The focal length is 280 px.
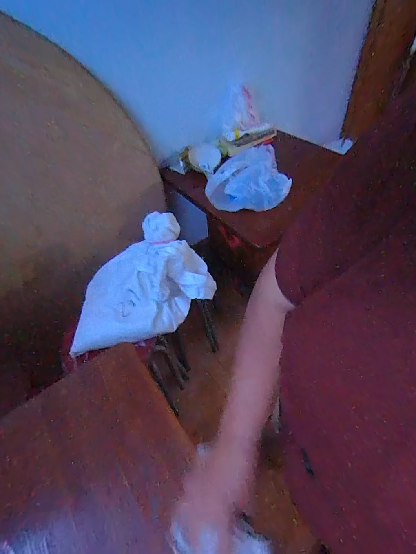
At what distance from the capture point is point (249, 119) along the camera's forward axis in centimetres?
115.5

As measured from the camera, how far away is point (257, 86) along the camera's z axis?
0.998m

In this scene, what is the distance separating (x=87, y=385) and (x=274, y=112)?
4.029ft

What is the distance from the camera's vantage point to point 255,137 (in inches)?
48.14

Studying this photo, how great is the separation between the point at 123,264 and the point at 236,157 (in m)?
0.516

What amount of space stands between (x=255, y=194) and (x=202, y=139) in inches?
13.03

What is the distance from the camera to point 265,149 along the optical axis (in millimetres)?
950

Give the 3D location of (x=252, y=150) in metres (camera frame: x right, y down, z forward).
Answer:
(0.151, -0.429, 0.938)

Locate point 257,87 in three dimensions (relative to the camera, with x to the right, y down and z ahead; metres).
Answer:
(0.186, -0.706, 1.026)

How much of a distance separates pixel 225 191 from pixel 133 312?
1.567ft

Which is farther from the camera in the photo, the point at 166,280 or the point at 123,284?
the point at 123,284

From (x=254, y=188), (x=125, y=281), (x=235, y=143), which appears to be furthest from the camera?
(x=235, y=143)

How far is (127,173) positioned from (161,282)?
1.536ft

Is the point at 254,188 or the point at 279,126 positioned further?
the point at 279,126

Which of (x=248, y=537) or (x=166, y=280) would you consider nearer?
(x=248, y=537)

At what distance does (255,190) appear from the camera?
0.897m

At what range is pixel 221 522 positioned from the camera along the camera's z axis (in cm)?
32.7

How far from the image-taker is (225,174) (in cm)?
87.2

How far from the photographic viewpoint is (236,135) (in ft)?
3.939

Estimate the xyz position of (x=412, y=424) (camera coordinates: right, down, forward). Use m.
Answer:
(0.221, 0.160, 0.299)

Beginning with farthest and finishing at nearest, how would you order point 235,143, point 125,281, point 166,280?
point 235,143, point 125,281, point 166,280

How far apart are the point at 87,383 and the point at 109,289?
26.0cm

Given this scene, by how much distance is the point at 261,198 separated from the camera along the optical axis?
0.920m
